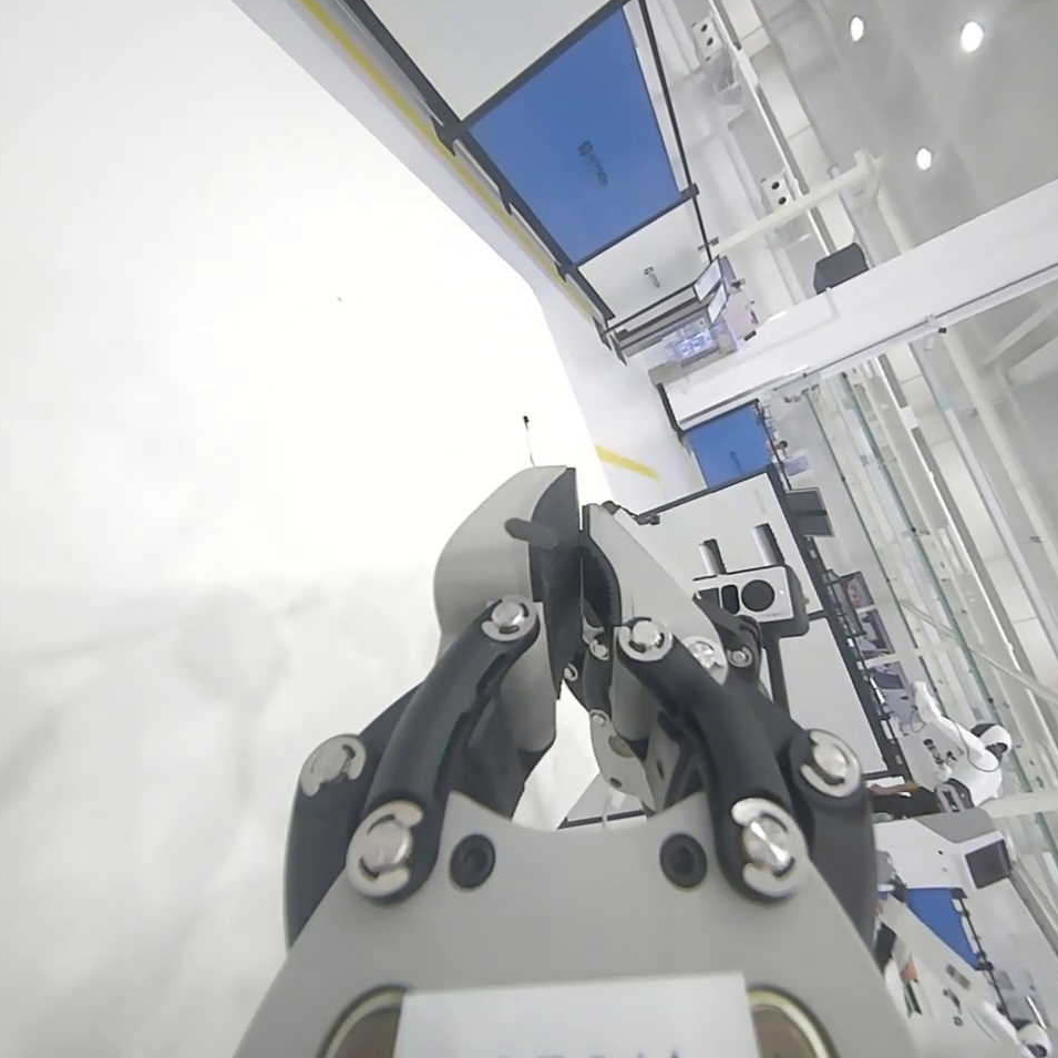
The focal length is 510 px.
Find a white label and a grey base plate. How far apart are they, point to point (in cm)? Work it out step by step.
White label: at (577, 1019), depth ≈ 4.7 cm
Grey base plate: at (565, 885), depth ≈ 5.9 cm
Offset across the image ≈ 0.5 cm
Depth offset = 5.9 − 4.7 = 1.2 cm
Straight-line distance = √(offset across the image² + depth offset²) = √(0.5² + 1.2²) = 1.3 cm
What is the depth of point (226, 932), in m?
0.153
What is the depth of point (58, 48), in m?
0.206
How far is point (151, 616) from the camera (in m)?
0.170
